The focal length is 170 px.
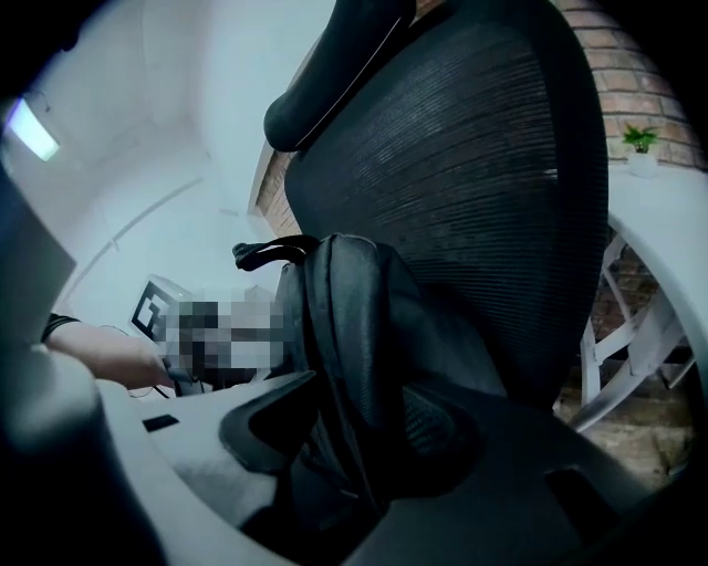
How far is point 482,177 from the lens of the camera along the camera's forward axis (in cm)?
10.8

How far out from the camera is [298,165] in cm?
29.8

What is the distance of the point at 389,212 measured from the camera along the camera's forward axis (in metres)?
0.202

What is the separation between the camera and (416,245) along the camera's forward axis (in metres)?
0.189

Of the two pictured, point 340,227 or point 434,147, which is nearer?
point 434,147

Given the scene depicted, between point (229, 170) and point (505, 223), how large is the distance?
190.6 centimetres

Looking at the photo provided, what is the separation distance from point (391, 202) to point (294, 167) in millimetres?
259

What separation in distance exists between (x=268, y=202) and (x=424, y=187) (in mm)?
1605

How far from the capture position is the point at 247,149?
807mm

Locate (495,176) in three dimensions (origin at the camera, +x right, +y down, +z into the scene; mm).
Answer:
(115, -89, 99)

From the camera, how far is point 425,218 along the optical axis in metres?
0.167

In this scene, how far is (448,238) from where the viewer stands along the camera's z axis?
15.5 cm

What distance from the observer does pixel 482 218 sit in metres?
0.122

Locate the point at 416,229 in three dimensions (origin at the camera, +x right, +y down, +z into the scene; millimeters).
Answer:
(71, -63, 181)

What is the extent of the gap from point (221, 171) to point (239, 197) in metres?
0.405

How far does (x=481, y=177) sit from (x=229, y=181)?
6.609ft

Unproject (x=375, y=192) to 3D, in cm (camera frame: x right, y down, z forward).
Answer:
(2.7, -12.0, 20.4)

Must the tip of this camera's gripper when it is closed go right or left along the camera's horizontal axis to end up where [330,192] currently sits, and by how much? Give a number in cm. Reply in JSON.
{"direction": "left", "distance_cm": 3.6}

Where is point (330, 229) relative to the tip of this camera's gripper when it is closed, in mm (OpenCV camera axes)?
(-41, -157, 203)

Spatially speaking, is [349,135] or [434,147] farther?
[349,135]

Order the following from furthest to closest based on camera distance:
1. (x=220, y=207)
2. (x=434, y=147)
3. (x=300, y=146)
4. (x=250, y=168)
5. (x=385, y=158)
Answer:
(x=220, y=207), (x=250, y=168), (x=300, y=146), (x=385, y=158), (x=434, y=147)

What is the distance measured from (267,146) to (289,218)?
59.7 centimetres

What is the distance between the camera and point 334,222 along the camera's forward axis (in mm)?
292

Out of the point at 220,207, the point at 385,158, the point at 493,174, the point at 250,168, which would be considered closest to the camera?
the point at 493,174

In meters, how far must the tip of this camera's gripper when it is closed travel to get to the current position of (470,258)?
0.149

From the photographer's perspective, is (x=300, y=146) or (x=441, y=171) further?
(x=300, y=146)
